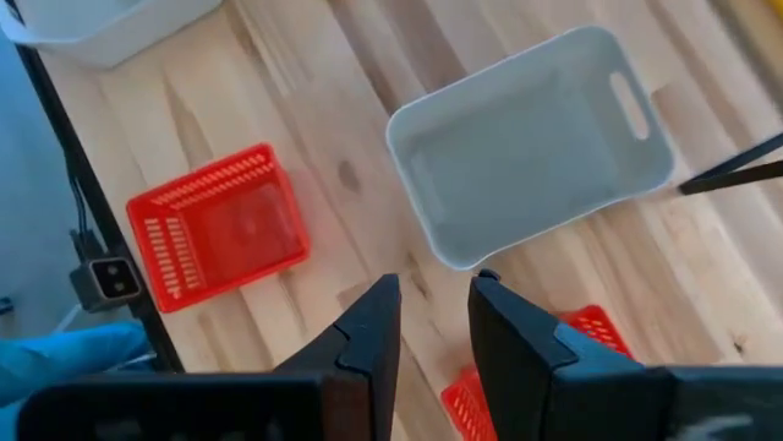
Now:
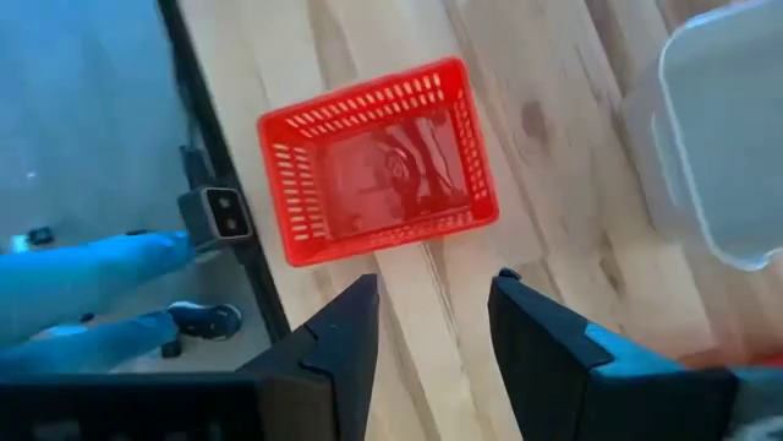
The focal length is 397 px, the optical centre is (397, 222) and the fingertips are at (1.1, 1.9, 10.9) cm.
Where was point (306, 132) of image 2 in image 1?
[174, 206]
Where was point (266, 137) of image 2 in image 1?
[135, 216]
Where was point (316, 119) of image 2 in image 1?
[175, 196]
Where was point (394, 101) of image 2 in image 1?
[232, 176]
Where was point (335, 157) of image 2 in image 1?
[201, 221]
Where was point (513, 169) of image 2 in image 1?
[336, 214]
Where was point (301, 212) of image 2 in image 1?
[174, 269]
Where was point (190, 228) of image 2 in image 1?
[80, 295]
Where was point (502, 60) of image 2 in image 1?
[318, 133]
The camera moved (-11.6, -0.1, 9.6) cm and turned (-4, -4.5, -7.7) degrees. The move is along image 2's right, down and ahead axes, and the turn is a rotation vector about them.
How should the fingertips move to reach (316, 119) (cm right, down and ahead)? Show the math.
Match in image 1: (175, 196)
Lens distortion: small
Corrected for the turn = (175, 196) rotated by (4, 4.5, 7.7) degrees = (219, 143)
Shift in x = 219 - 316 = -97 px
Pixels from centre = 219 - 397 = -178 px
Depth = (focal length * move right - pixels from centre * move ahead) / shift = (397 * (-11.6) - (-178) * 9.6) / (-97) = (-4605.2 - (-1708.8)) / (-97) = -2896.4 / (-97) = 29.9 cm
Right of the camera = (x - centre x) * depth / focal length = (316 - 397) * 29.9 / 397 = -6.1 cm
Down from the camera = (y - centre y) * depth / focal length = (119 - 222) * 29.9 / 397 = -7.8 cm
Offset = (right, down, depth) - fingertips = (-6.1, -7.8, 29.9) - (1.1, 1.9, 10.9) = (-7.2, -9.7, 19.0) cm
If I closed now, would that point be between the fingertips? no
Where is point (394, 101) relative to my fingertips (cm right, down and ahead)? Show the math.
Match in image 1: (232, 176)
Lens distortion: small
Corrected for the turn = (232, 176) rotated by (4, 4.5, 7.7) degrees = (275, 130)
Shift in x = 275 - 394 = -119 px
Pixels from centre = 275 - 397 = -122 px
Depth = (focal length * move right - pixels from centre * move ahead) / shift = (397 * (-11.6) - (-122) * 9.6) / (-119) = (-4605.2 - (-1171.2)) / (-119) = -3434 / (-119) = 28.9 cm
Right of the camera = (x - centre x) * depth / focal length = (394 - 397) * 28.9 / 397 = -0.2 cm
Down from the camera = (y - centre y) * depth / focal length = (101 - 222) * 28.9 / 397 = -8.8 cm
Offset = (right, down, depth) - fingertips = (-0.2, -8.8, 28.9) - (1.1, 1.9, 10.9) = (-1.3, -10.7, 18.0) cm
If I closed now, would that point be between the fingertips? no
